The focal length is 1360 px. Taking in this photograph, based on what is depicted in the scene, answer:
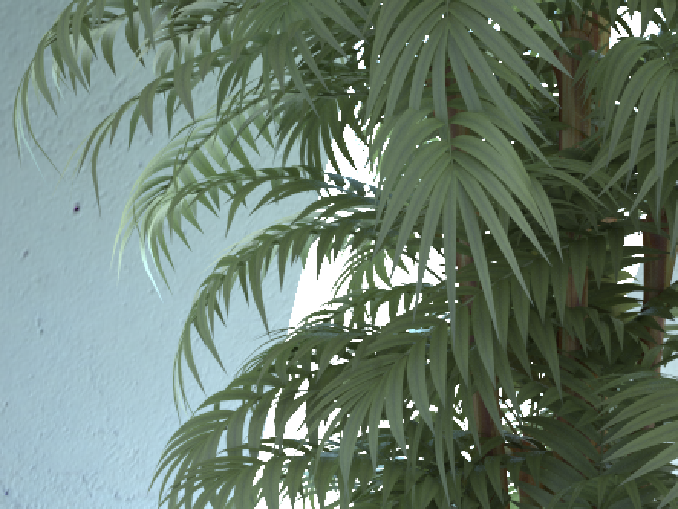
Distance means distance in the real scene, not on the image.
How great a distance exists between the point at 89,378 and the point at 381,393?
1.32m

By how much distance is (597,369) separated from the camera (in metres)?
1.34

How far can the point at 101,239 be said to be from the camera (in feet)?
7.23

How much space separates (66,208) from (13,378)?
365mm

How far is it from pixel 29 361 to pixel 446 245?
149 cm

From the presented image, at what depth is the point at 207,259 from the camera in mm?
2294

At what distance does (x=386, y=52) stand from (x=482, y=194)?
162 millimetres

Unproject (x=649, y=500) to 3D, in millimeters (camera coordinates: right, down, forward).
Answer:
(286, 229, 1272)

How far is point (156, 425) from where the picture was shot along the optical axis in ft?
8.18

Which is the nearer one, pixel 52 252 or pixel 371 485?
pixel 371 485

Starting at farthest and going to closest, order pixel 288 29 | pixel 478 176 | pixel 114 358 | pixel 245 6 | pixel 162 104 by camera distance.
pixel 114 358 → pixel 162 104 → pixel 245 6 → pixel 288 29 → pixel 478 176

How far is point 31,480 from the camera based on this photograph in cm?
249

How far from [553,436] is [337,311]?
1.05 ft

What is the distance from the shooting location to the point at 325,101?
1.44 metres

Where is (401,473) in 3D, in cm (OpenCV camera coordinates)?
(6, 22, 133)

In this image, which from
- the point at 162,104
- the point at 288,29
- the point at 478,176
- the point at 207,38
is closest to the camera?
the point at 478,176

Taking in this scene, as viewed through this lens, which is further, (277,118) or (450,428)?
(277,118)

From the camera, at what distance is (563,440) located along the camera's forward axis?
1289 millimetres

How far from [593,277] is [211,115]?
450mm

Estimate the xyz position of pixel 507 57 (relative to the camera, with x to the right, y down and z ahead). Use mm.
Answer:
(120, -142, 1019)

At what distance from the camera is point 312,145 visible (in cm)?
153

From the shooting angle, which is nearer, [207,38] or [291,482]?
[291,482]

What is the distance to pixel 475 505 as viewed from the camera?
1265 millimetres
